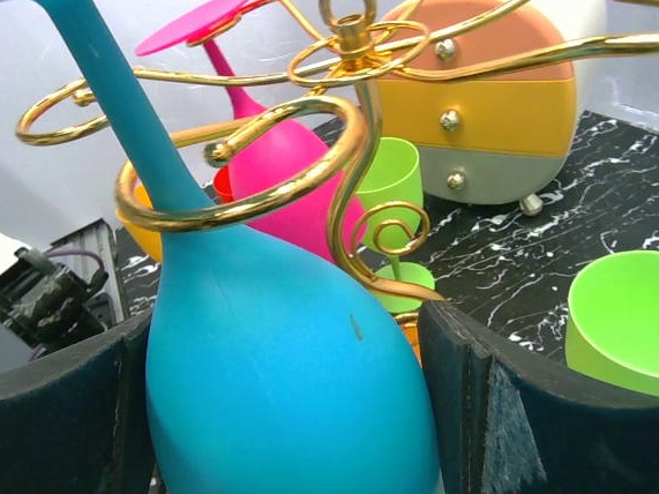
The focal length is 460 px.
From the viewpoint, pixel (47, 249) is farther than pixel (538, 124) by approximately 34.0cm.
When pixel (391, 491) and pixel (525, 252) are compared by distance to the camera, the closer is pixel (391, 491).
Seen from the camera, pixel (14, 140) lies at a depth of 67.2cm.
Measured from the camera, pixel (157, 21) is 67.6cm away.
